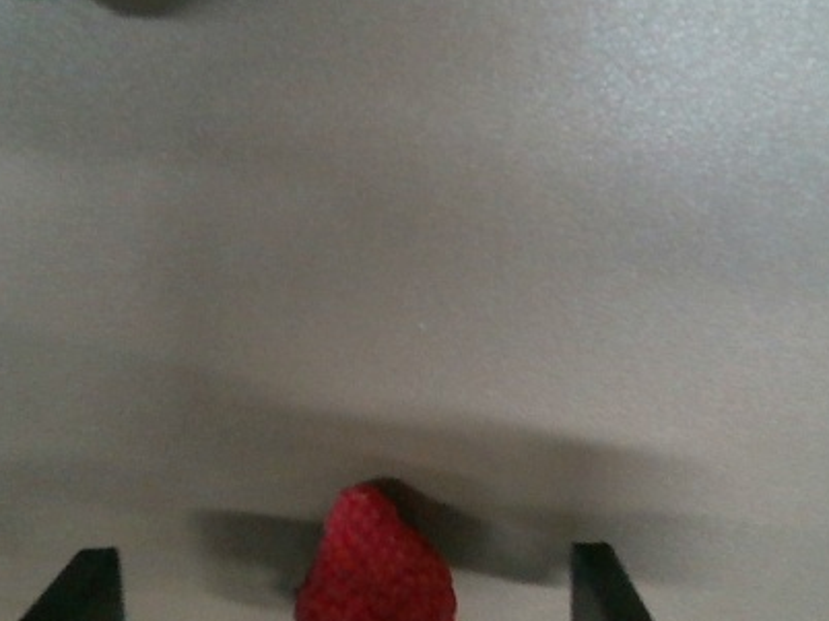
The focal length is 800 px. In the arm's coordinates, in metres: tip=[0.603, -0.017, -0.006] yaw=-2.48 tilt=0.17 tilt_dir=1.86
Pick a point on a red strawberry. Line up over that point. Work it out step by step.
Red strawberry: at (376, 603)
Going straight down, the gripper lands at: (348, 566)
Offset right in the picture ~ 0.008 m
Offset up in the picture ~ 0.007 m, ignoring height (the point only appears below the landing spot because of the viewpoint)
Picture right, in the arm's axes = (cos(yaw), sin(yaw)) = (cos(-2.48), sin(-2.48)) = (-0.789, -0.614)
Picture up, in the arm's axes = (-sin(yaw), cos(yaw)) = (0.614, -0.789)
Move = offset right * picture right + offset up * picture up = 0.008 * (-0.789, -0.614) + 0.007 * (0.614, -0.789) = (-0.002, -0.010) m
New position = tip + move = (0.603, -0.017) + (-0.002, -0.010) = (0.601, -0.027) m
Distance to move = sqrt((-0.002)**2 + (-0.010)**2) = 0.010 m
Already lined up (within 0.02 m)? 0.010 < 0.02, so yes
